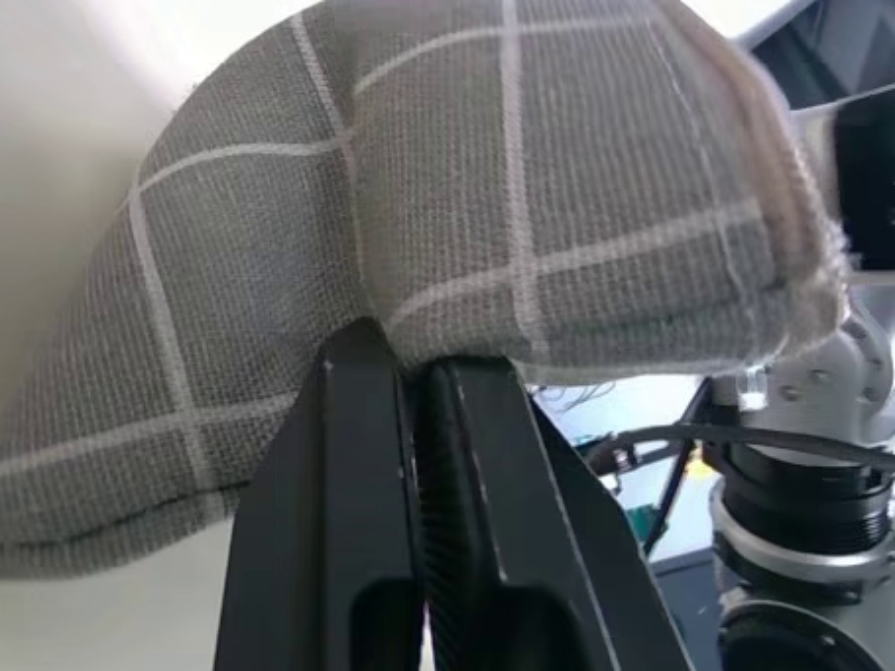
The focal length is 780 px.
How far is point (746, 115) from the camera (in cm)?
9.0
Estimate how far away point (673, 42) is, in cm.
10.0
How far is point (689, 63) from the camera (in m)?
0.097
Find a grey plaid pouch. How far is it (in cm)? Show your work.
Pixel: (537, 174)
Endpoints: (50, 337), (782, 106)
Apparent size = sqrt((782 - 50)^2 + (337 - 106)^2) = 768 px
Actual size ≈ 9.6 cm
Depth = focal length * actual size / apparent size = 780 * 9.6 / 768 = 9.8 cm
